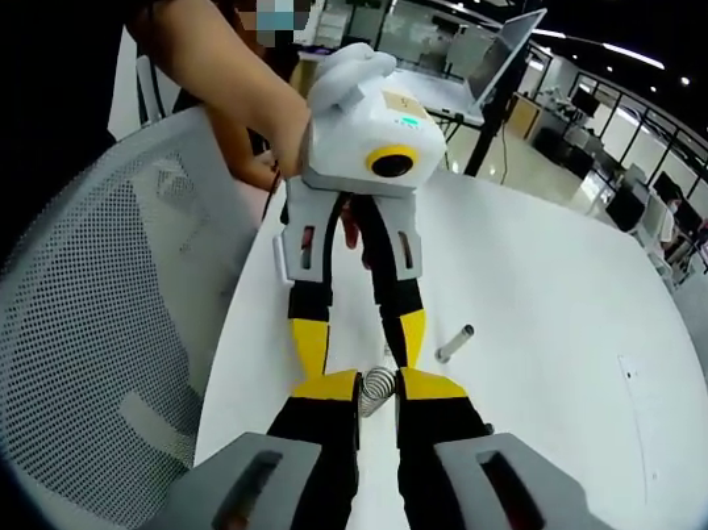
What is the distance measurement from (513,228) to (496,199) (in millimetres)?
94

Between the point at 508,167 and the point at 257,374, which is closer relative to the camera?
the point at 257,374

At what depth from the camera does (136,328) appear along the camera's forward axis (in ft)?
0.550

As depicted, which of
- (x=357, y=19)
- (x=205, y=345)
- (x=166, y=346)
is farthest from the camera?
(x=357, y=19)

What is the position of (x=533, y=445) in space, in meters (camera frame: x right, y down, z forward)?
(0.183, 0.194, 0.201)

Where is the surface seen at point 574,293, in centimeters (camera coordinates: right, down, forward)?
(38.1, 5.6, 37.2)

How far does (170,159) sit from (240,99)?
8.6 centimetres

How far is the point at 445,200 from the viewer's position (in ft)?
1.565

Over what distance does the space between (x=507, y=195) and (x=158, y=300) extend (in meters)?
0.659

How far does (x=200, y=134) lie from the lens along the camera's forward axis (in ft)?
0.760

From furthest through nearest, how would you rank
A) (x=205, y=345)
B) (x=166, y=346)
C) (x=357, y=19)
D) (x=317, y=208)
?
(x=357, y=19) > (x=205, y=345) > (x=166, y=346) > (x=317, y=208)

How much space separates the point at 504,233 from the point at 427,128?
0.399 meters

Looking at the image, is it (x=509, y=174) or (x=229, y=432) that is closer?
(x=229, y=432)

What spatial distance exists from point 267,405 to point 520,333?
0.299 m

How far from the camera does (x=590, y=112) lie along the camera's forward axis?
9.173 feet

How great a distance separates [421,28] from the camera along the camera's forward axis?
3.467 meters

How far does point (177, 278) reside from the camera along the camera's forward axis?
0.220 meters

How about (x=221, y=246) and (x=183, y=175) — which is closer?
(x=183, y=175)

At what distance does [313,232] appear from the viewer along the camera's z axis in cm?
16.3

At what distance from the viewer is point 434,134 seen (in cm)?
12.5

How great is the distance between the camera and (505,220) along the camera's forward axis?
478 millimetres

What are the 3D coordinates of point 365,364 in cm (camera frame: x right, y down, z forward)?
(1.0, 9.4, 25.0)

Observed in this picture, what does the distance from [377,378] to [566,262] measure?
0.511 meters
